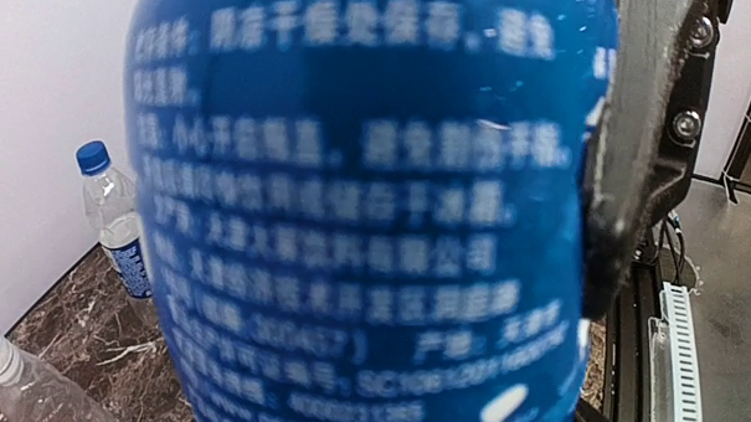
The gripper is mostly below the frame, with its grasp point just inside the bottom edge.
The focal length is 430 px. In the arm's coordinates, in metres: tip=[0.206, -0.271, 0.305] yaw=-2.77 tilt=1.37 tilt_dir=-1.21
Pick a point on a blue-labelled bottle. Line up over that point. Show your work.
Blue-labelled bottle: at (368, 76)
Where the gripper would land: (397, 418)
Error right in the picture ≈ -0.005 m
Error up in the picture ≈ -0.005 m (as if seen from straight overhead; perspective puts the point's pixel above the landing spot)
Picture right, in the arm's axes = (cos(yaw), sin(yaw)) = (cos(-2.77), sin(-2.77)) = (-0.932, -0.363)
Picture up, in the arm's axes = (-sin(yaw), cos(yaw)) = (0.363, -0.932)
Move = error right * picture right + error up * picture up = -0.005 * (-0.932, -0.363) + (-0.005) * (0.363, -0.932) = (0.003, 0.006) m
New position = tip + move = (0.206, -0.271) + (0.003, 0.006) = (0.209, -0.265) m
Distance to move = sqrt(0.003^2 + 0.006^2) = 0.007 m
Lined up already (within 0.02 m)? 0.007 < 0.02, so yes
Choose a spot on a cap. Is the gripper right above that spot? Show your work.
Cap: at (92, 157)
Where the gripper would land: (397, 418)
Error right in the picture ≈ -0.261 m
Error up in the picture ≈ 0.228 m
Picture right, in the arm's axes = (cos(yaw), sin(yaw)) = (cos(-2.77), sin(-2.77)) = (-0.932, -0.363)
Picture up, in the arm's axes = (-sin(yaw), cos(yaw)) = (0.363, -0.932)
Move = error right * picture right + error up * picture up = -0.261 * (-0.932, -0.363) + 0.228 * (0.363, -0.932) = (0.326, -0.118) m
New position = tip + move = (0.206, -0.271) + (0.326, -0.118) = (0.532, -0.389) m
Distance to move = sqrt(0.326^2 + (-0.118)^2) = 0.347 m
Lined up (within 0.02 m)? 0.347 >= 0.02, so no
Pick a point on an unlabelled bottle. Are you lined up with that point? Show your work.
Unlabelled bottle: at (42, 402)
Where the gripper would land: (397, 418)
Error right in the picture ≈ -0.242 m
Error up in the picture ≈ 0.037 m
Picture right, in the arm's axes = (cos(yaw), sin(yaw)) = (cos(-2.77), sin(-2.77)) = (-0.932, -0.363)
Picture up, in the arm's axes = (-sin(yaw), cos(yaw)) = (0.363, -0.932)
Move = error right * picture right + error up * picture up = -0.242 * (-0.932, -0.363) + 0.037 * (0.363, -0.932) = (0.239, 0.053) m
New position = tip + move = (0.206, -0.271) + (0.239, 0.053) = (0.445, -0.218) m
Distance to move = sqrt(0.239^2 + 0.053^2) = 0.245 m
Lined up (within 0.02 m)? 0.245 >= 0.02, so no
